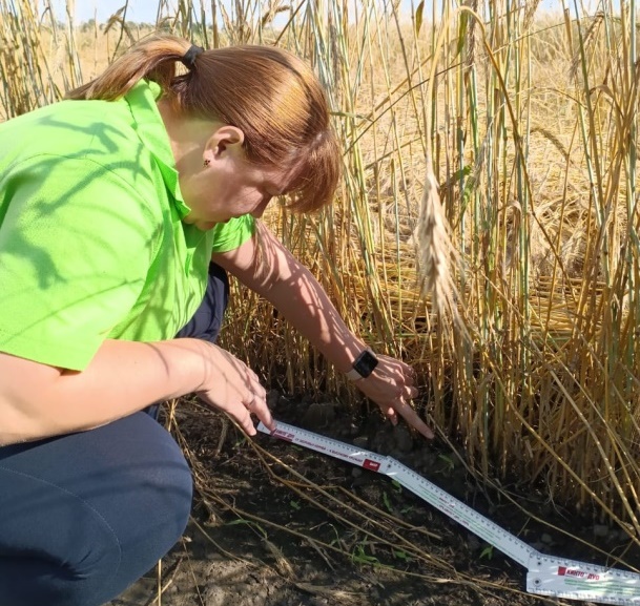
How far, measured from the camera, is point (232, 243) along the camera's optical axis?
4.62 feet

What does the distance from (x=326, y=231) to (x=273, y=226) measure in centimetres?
43

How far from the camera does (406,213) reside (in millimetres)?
2279

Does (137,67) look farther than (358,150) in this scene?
No

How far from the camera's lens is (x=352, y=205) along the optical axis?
1.47 meters

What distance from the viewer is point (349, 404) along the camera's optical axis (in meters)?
1.69

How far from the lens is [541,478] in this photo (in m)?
1.44

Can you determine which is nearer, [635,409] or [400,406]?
[635,409]

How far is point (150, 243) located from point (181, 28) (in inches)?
33.1

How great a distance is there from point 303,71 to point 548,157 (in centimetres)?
191

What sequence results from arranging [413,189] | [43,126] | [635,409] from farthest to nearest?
[413,189] > [635,409] > [43,126]

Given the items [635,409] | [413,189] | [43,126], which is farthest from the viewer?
[413,189]

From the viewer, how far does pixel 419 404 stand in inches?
63.5

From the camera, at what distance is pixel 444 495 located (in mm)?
1450

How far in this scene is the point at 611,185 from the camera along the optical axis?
1.10 meters

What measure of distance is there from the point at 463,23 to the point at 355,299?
2.33ft

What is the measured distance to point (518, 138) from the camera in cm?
106

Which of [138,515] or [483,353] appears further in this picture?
[483,353]

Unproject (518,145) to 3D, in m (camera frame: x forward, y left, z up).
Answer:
(1.07, -0.30, 0.24)

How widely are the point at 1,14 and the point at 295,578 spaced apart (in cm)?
145

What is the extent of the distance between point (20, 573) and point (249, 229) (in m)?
0.74

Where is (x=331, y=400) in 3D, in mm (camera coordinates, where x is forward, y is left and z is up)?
(1736, -28, -239)

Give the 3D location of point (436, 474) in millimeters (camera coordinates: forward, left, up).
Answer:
(1501, -247, -362)
